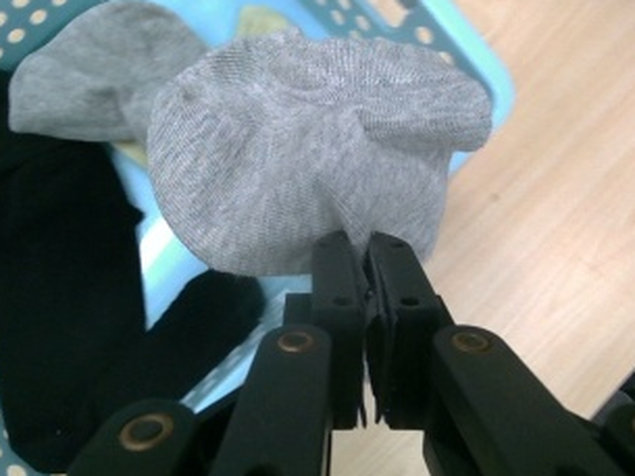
Query: how far the grey sock at (311, 148) from the spot at pixel (94, 296)
(in centimeters) Reply in plain English.
Result: My estimate is 19.5 centimeters.
Query: how far the spot at pixel (400, 125) from the black clothes at (38, 262)
(in centimeters) Reply in plain English.
Result: My estimate is 22.0 centimeters.
Query: how far the spot at pixel (215, 310) from the spot at pixel (67, 298)
(in centimeters) Reply in plain English.
Result: My estimate is 8.1 centimeters.
Query: how far the spot at pixel (5, 431) from the spot at pixel (163, 82)
(in centimeters) Reply in plain English.
Result: My estimate is 19.5 centimeters.
Query: Please tell me whether the grey sock at (311, 148) or the black clothes at (38, 262) is farther from the camera. Reply in plain English.
Result: The farther one is the black clothes.
Query: Could you estimate how far the spot at pixel (400, 125) is from the camera, in centimeters? Reply in plain English.
Result: It's roughly 11.2 centimeters from the lens.
Query: What is the distance between the camera and the spot at pixel (67, 298), in centimeters? Reply in plain English.
Result: Roughly 24.7 centimeters.
Query: In this picture, how far from the camera is the spot at pixel (94, 296), in centimeters? Reply in plain English.
Result: Roughly 25.0 centimeters from the viewpoint.
